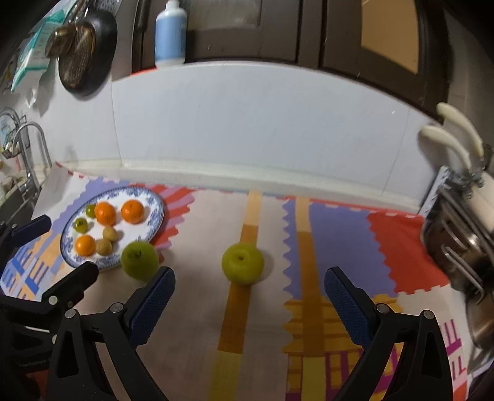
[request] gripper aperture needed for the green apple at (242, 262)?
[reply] 45 millimeters wide.
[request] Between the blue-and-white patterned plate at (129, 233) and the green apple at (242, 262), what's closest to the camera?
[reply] The green apple is closest.
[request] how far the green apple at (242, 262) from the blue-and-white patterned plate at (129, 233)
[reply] About 198 millimeters apart.
